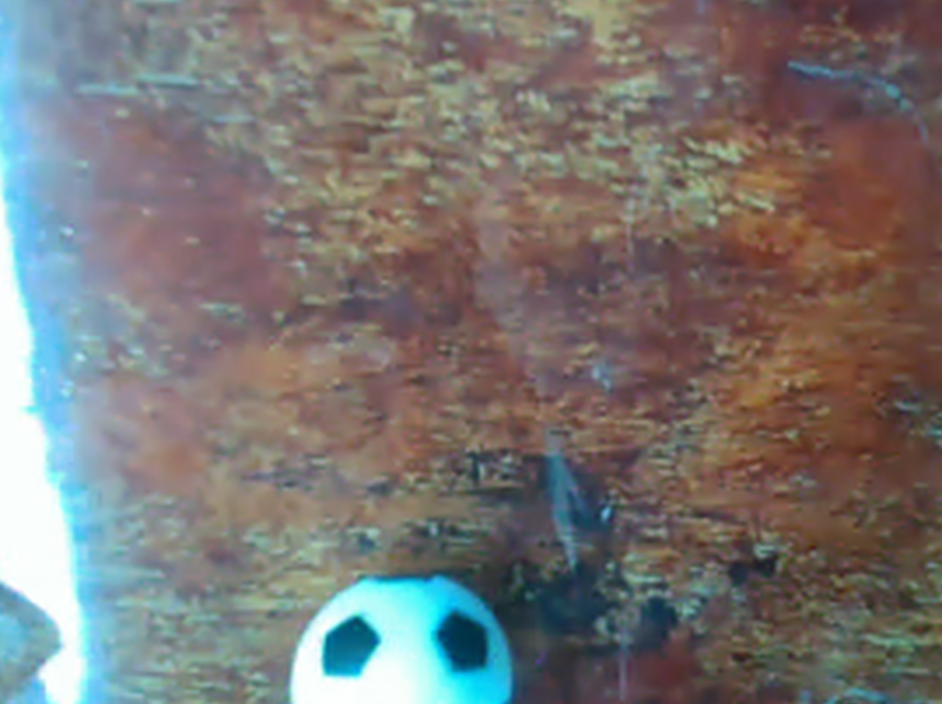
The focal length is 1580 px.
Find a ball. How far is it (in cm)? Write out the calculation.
Pixel: (397, 681)
Opposite edges: (288, 686), (513, 686)
Size in the image = 513 − 288 = 225 px
Real size ≈ 3.5 cm
Distance = focal length × real size / size in the image = 1580 × 3.5 / 225 = 24.6 cm
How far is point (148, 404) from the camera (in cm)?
27.1
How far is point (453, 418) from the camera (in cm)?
26.9
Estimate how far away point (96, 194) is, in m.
0.264
